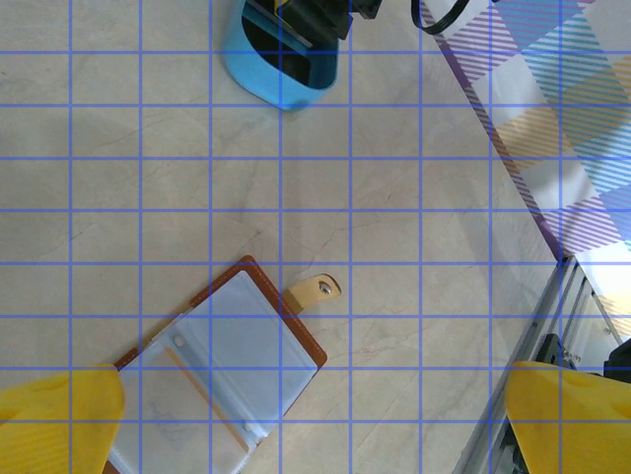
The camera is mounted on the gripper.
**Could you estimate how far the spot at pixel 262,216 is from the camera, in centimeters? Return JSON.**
{"estimate_cm": 31.6}

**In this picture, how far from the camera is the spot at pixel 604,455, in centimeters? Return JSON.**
{"estimate_cm": 6.4}

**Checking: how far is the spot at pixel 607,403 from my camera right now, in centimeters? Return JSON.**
{"estimate_cm": 6.9}

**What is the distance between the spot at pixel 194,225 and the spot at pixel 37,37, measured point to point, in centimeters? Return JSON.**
{"estimate_cm": 15.9}

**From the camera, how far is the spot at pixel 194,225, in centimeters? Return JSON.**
{"estimate_cm": 27.9}

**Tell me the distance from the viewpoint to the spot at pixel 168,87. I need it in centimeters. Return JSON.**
{"estimate_cm": 30.1}

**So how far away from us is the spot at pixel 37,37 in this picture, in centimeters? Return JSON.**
{"estimate_cm": 25.4}

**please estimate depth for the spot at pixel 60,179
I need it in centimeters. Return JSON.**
{"estimate_cm": 23.6}

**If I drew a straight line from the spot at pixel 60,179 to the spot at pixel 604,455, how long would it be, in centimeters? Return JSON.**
{"estimate_cm": 27.6}

